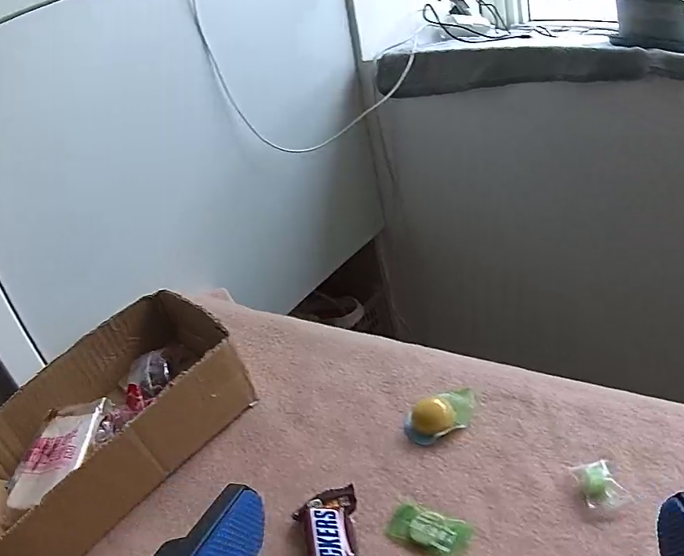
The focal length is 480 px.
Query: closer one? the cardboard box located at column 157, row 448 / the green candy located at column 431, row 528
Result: The green candy
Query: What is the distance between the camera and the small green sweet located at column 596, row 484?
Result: 0.221m
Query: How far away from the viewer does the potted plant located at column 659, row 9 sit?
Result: 0.487m
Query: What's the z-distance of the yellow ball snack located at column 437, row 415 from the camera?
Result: 0.296m
